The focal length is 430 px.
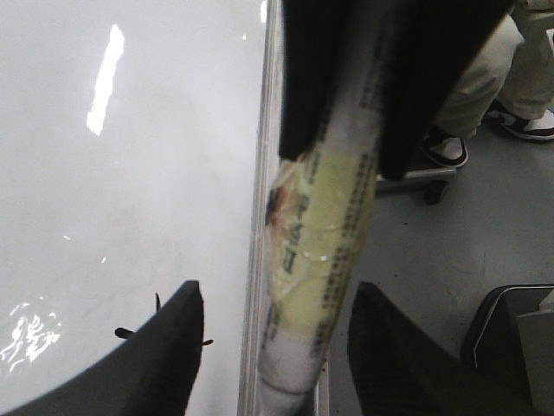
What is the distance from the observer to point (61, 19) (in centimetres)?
25.3

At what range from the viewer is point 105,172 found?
0.236 m

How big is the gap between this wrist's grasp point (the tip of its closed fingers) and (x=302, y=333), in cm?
2.2

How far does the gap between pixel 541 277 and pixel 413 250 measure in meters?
0.290

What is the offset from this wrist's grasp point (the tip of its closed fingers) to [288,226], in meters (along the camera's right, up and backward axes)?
(0.003, 0.025, 0.021)

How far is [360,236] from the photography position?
0.094 metres

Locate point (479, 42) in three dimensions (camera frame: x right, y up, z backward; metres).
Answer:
(0.035, 0.026, -0.075)

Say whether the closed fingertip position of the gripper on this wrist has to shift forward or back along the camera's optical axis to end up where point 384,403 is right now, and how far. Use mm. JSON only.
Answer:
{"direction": "back", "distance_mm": 29}

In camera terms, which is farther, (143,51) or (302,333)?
(143,51)

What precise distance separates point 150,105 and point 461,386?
0.794 feet

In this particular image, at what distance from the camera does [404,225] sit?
44.99 inches

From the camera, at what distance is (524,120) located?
1.219 m

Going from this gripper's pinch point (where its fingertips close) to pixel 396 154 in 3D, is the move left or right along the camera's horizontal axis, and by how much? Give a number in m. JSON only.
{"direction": "right", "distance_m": 0.025}

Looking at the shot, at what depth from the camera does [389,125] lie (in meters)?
0.086

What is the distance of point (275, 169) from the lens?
0.301m

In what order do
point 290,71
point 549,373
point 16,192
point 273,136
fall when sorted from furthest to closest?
point 549,373
point 273,136
point 16,192
point 290,71

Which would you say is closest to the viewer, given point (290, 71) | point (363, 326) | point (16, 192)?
point (290, 71)

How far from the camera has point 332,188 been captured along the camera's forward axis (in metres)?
0.088

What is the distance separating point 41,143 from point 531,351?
0.828 metres

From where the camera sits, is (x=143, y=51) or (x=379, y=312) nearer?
(x=379, y=312)

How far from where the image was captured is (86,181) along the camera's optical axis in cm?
22.9

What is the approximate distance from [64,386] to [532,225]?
3.980 feet

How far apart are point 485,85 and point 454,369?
0.900m

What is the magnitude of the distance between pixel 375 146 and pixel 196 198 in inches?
7.49

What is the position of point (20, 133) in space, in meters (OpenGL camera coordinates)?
(-0.130, 0.029, -0.217)

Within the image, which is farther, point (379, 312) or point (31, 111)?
point (31, 111)

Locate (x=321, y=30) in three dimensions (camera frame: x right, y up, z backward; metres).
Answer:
(0.008, 0.028, -0.076)
